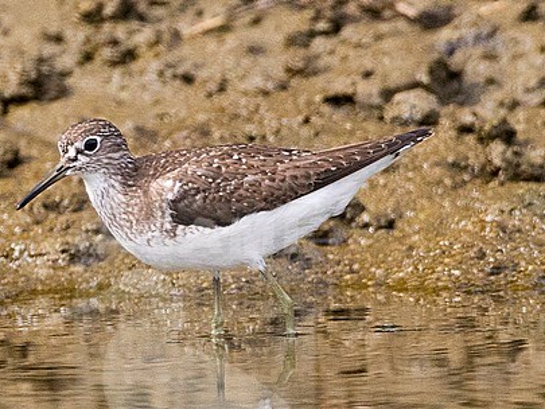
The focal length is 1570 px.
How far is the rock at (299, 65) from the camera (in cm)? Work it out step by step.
Endpoints: (284, 72), (318, 63)
Physical size ~ 26.7 cm
Size in the image = sqrt((318 - 284)**2 + (72 - 63)**2) = 35 px
Distance = focal length * physical size / size in the image = 1570 * 26.7 / 35 = 1197.7 cm
